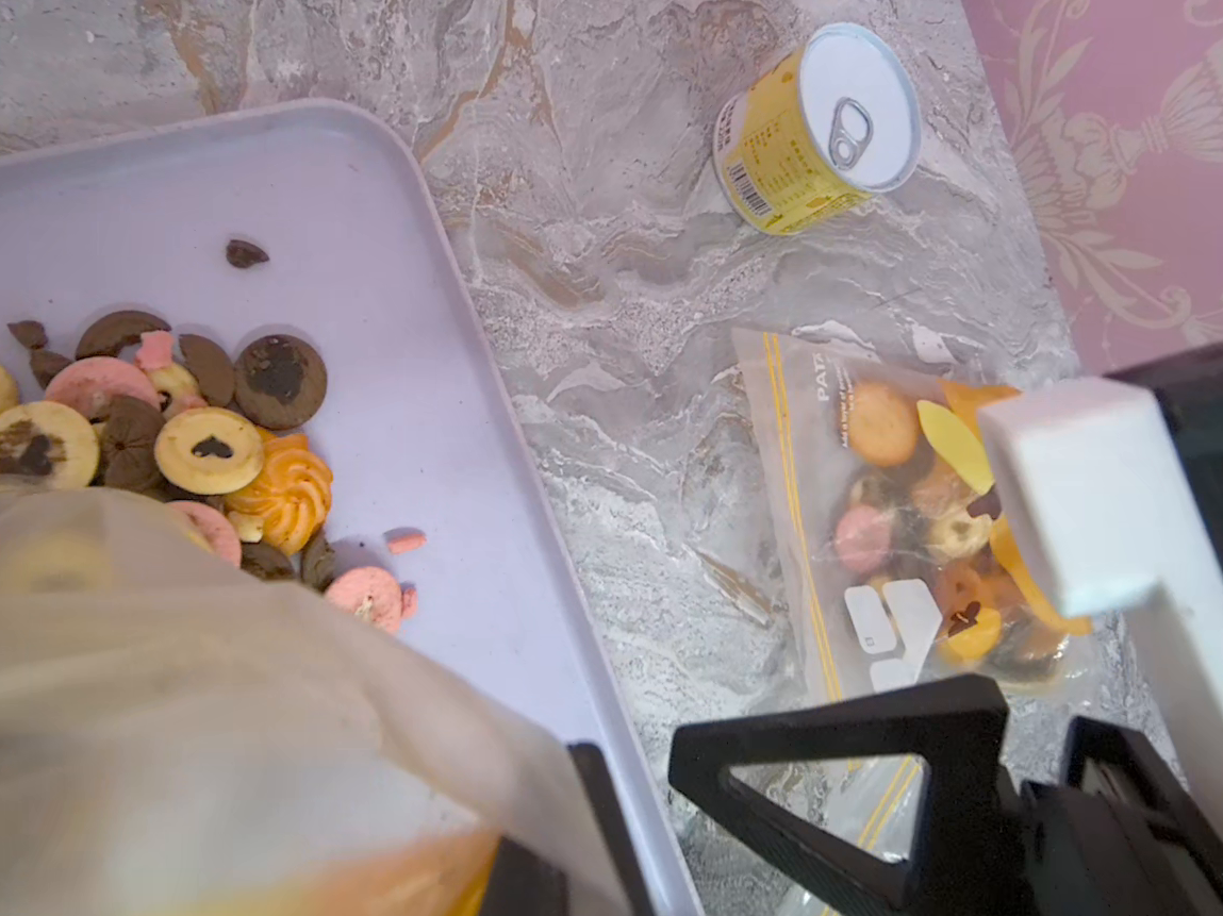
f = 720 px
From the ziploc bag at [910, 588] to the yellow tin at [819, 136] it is 0.202m.
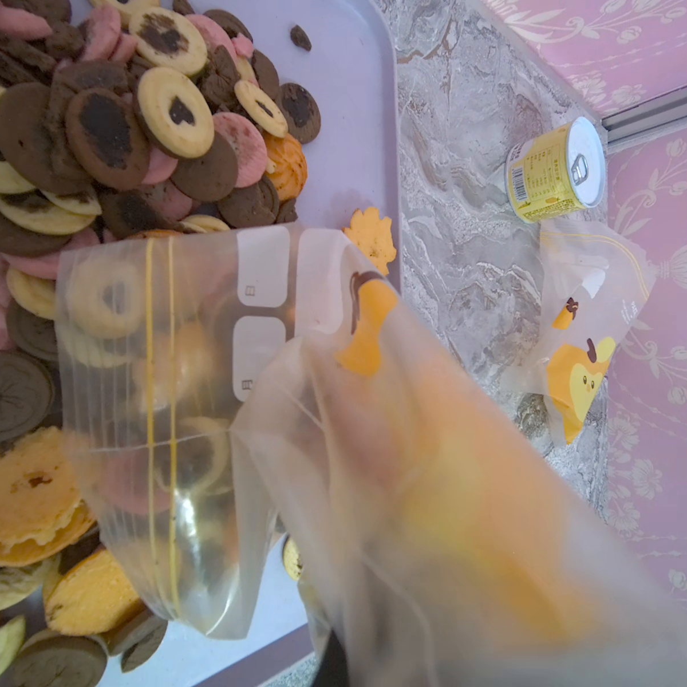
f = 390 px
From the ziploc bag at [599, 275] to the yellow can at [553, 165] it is 0.107m.
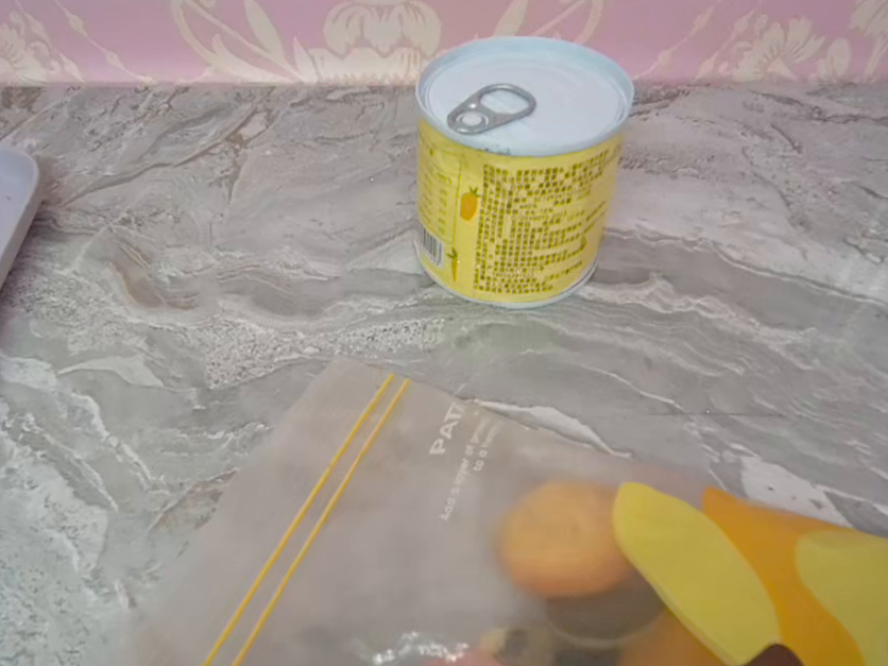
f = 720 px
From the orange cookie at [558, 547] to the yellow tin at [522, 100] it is 0.145m.
